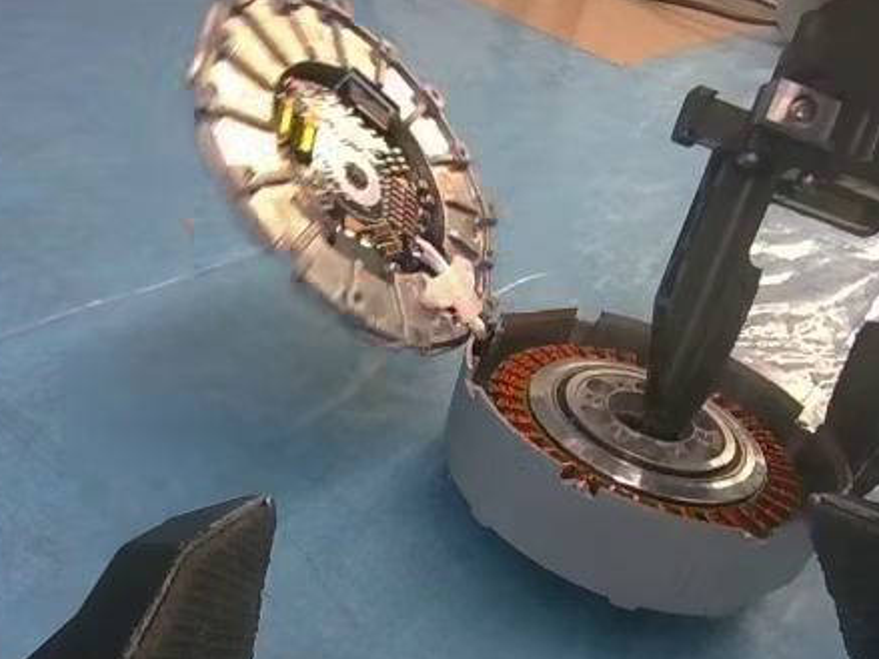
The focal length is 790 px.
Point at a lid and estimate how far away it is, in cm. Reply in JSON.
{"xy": [333, 151], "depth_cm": 18.3}
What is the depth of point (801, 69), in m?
0.155
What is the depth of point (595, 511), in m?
0.164
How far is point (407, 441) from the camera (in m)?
0.222
